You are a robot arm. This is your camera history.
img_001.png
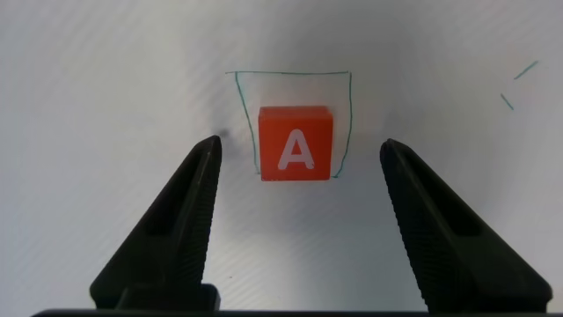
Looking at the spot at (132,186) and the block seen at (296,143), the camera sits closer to the block seen at (296,143).
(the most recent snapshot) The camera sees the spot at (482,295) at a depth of 63 mm.
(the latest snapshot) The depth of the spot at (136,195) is 143 mm.
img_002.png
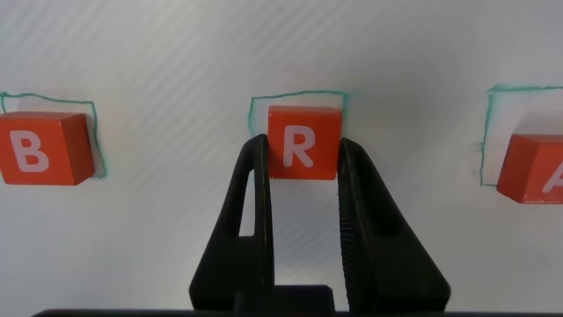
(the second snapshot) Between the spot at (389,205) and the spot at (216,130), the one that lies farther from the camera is the spot at (216,130).
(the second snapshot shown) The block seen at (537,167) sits 121 mm from the camera.
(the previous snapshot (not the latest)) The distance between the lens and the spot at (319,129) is 113 mm.
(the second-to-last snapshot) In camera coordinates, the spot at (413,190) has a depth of 95 mm.
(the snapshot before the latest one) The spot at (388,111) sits 125 mm from the camera.
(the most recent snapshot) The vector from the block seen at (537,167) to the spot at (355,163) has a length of 83 mm.
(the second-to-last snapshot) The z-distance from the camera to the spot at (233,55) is 115 mm.
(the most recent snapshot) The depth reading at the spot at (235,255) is 77 mm.
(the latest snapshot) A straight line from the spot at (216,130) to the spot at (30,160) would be 78 mm long.
